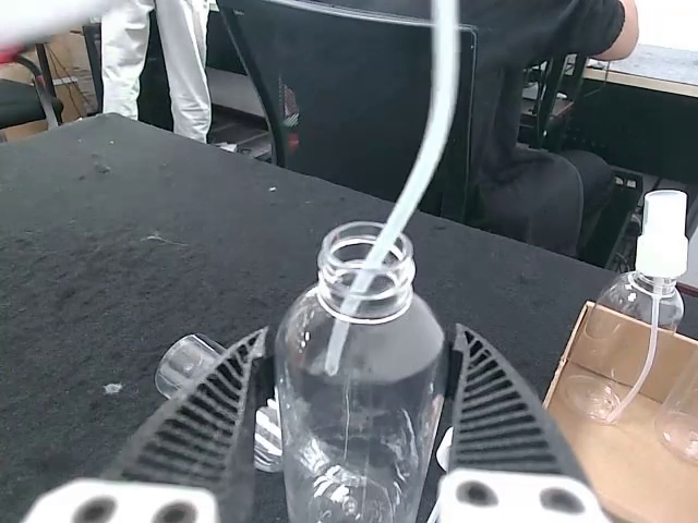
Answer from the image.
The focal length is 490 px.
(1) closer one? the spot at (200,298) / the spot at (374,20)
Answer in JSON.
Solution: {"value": "spot at (200,298)"}
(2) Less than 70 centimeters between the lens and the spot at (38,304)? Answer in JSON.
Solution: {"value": true}
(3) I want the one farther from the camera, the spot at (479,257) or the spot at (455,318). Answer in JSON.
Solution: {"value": "spot at (479,257)"}
